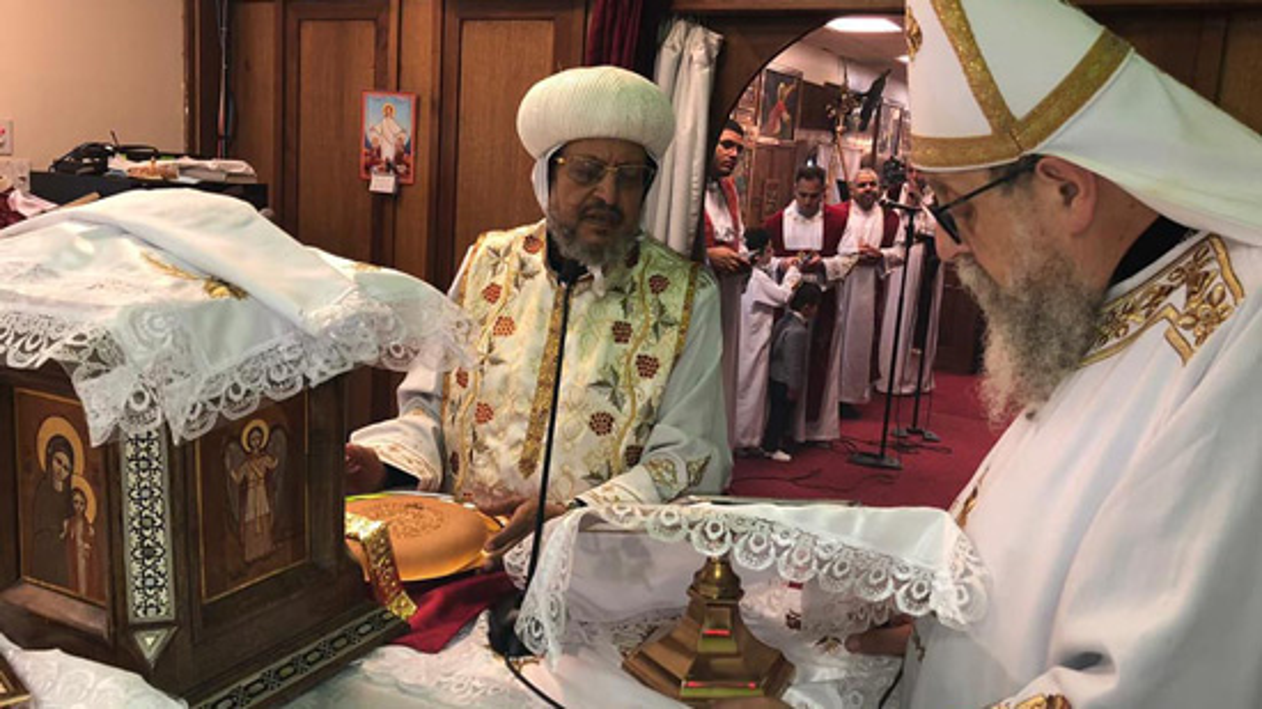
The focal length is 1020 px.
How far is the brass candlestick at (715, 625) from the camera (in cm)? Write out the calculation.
Edge pixels: (727, 558), (629, 674)
True size ≈ 18.8 cm
Size in pixels = √((727 - 629)² + (674 - 558)²) = 152 px
Depth = focal length · true size / size in pixels = 1020 · 18.8 / 152 = 126.2 cm
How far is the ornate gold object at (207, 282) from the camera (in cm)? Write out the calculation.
Edge pixels: (142, 258), (248, 296)
True size ≈ 12.8 cm
Size in pixels = √((248 - 142)² + (296 - 258)²) = 113 px
Depth = focal length · true size / size in pixels = 1020 · 12.8 / 113 = 115.5 cm
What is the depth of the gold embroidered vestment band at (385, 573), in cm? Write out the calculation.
Edge pixels: (361, 515), (401, 619)
True size ≈ 16.0 cm
Size in pixels = √((401 - 361)² + (619 - 515)²) = 111 px
Depth = focal length · true size / size in pixels = 1020 · 16.0 / 111 = 147.0 cm
